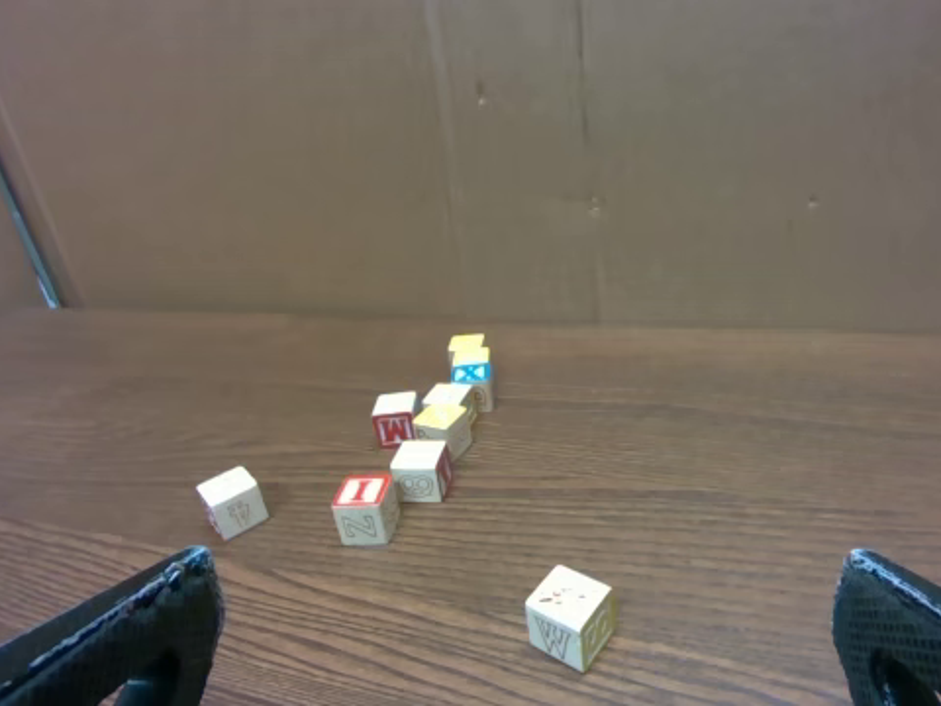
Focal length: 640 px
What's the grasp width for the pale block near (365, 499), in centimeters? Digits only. 3.9
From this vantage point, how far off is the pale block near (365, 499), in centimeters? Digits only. 37.6
